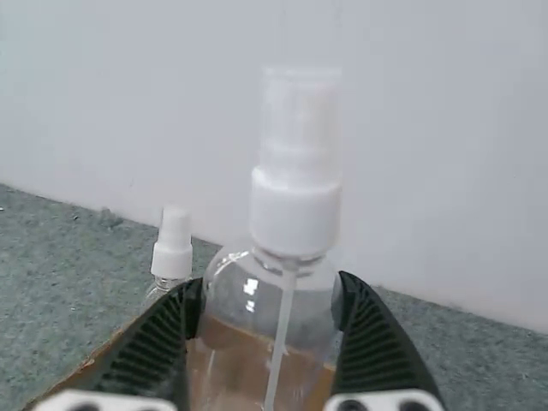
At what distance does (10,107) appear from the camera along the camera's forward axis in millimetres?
501

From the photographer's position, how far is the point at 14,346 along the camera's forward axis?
0.314 metres

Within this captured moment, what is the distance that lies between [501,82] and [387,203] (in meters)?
0.132

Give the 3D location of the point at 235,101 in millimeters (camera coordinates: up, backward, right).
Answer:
(102, -376, -46)

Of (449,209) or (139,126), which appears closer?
(449,209)

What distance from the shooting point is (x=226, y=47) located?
35.7cm

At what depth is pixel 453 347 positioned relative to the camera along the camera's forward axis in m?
0.335

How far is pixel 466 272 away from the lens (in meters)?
0.360

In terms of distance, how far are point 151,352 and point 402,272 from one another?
0.335m

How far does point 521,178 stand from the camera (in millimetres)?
308

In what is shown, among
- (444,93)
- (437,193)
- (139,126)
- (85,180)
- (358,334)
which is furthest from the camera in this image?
(85,180)

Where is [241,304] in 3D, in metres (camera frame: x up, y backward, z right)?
(-0.028, -0.110, -0.012)

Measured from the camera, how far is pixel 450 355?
1.068 feet

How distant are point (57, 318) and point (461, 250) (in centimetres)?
36.8

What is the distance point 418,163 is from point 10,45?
48.2 cm

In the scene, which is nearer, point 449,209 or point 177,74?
point 449,209

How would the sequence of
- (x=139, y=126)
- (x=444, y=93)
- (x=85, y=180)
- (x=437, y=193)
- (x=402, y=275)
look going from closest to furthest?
(x=444, y=93) → (x=437, y=193) → (x=402, y=275) → (x=139, y=126) → (x=85, y=180)

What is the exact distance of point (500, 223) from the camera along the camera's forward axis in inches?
12.94

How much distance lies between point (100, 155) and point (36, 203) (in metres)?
0.140

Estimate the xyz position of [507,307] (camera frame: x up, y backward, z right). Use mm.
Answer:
(-94, -360, 209)

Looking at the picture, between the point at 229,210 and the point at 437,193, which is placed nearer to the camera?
the point at 437,193

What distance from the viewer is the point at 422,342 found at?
337 mm

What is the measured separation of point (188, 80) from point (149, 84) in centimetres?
5.0
